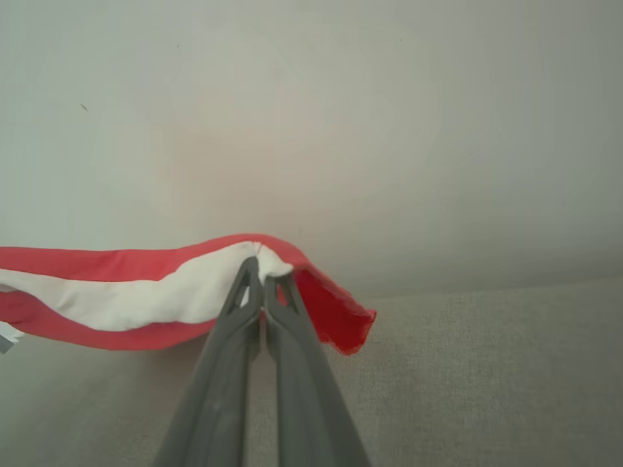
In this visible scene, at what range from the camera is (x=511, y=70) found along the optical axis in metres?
0.267

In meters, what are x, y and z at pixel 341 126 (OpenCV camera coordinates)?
(0.029, -0.104, 0.323)

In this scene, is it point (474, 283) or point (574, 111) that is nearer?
point (574, 111)

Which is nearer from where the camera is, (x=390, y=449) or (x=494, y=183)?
(x=390, y=449)

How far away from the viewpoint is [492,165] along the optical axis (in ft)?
1.018

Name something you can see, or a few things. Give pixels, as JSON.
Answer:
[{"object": "garment", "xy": [119, 299]}]

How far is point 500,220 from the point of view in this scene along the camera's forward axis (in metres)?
0.337

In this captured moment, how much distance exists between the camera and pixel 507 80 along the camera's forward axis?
272mm

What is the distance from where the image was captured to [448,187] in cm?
33.2

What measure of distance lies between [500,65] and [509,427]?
257mm

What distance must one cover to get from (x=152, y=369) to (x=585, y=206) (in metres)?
0.450

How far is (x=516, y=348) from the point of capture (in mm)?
221

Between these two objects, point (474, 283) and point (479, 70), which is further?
point (474, 283)

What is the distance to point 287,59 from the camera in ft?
0.985

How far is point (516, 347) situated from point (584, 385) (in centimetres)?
4.1

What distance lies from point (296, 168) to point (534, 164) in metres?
0.221

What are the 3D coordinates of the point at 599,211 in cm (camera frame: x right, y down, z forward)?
(26.0, -2.0, 30.8)

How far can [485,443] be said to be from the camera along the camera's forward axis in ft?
0.577
